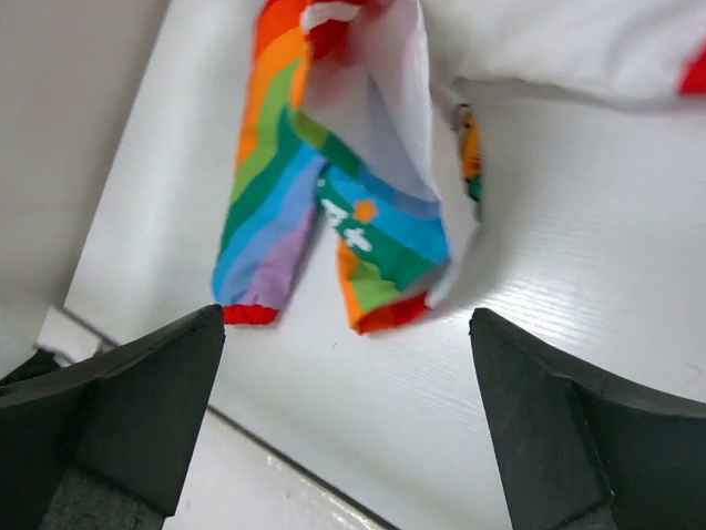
Is the cuff @ (251, 315) or is the red hem @ (391, 315) the farther one from the camera?
A: the cuff
B: the red hem

A: the cuff

Work out how far the surface at (397, 268) is from the camera's viewpoint.
A: 0.81 m
B: 0.53 m
C: 0.34 m
D: 0.22 m

C: 0.34 m

Depth comparison between the surface at (206, 106) and the surface at (229, 322): which is farther?
A: the surface at (229, 322)
B: the surface at (206, 106)

B: the surface at (206, 106)

From the camera, how far is the surface at (632, 388)?
A: 0.08 m
B: 0.05 m

A: 0.08 m

Of the surface at (65, 438) and the surface at (522, 391), which sits deeper in the scene?
A: the surface at (65, 438)
B: the surface at (522, 391)

B: the surface at (522, 391)

If I'm looking through this camera, how far away is the surface at (599, 59)?
A: 0.31 m
B: 0.60 m

A: 0.31 m

Straight-line distance, the red hem @ (391, 315) to the cuff @ (251, 315)?
A: 0.10 m
B: 0.36 m
C: 0.24 m
D: 0.15 m

D: 0.15 m

